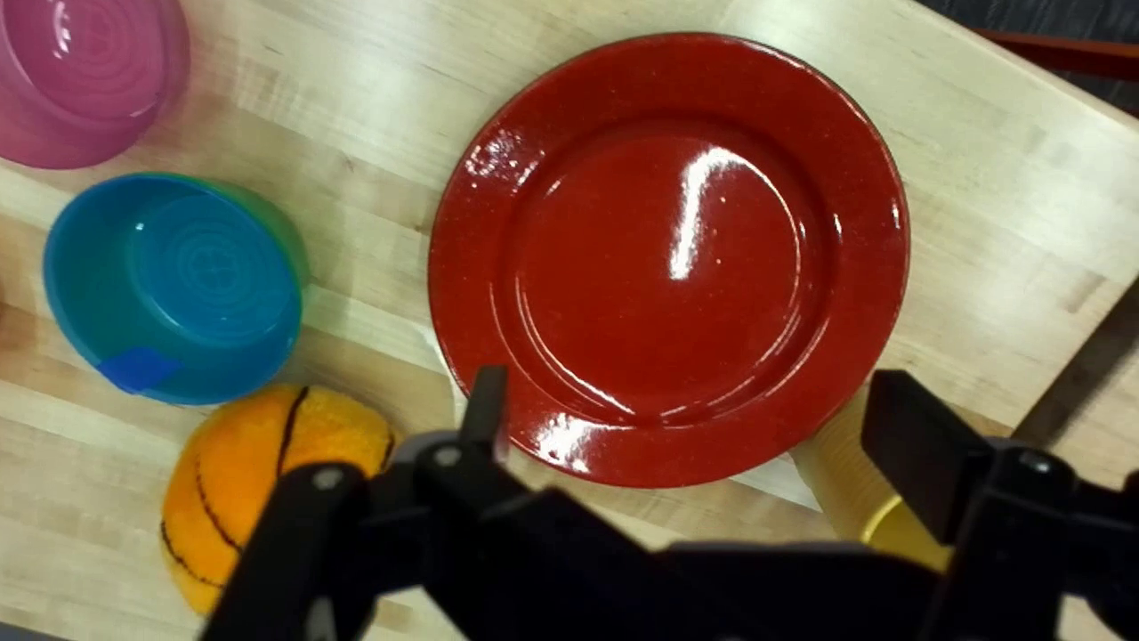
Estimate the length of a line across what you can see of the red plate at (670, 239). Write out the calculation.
Real size ≈ 25.4 cm
Edge pixels: (519, 94), (821, 421)
Apparent size = √((821 - 519)² + (421 - 94)²) = 445 px
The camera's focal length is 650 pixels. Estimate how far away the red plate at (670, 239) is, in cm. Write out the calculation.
Depth = focal length · real size / apparent size = 650 · 25.4 / 445 = 37.1 cm
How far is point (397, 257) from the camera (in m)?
0.371
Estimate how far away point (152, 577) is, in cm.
45.2
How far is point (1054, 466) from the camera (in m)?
0.113
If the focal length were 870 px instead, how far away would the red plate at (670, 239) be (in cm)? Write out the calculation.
Depth = focal length · real size / apparent size = 870 · 25.4 / 445 = 49.7 cm
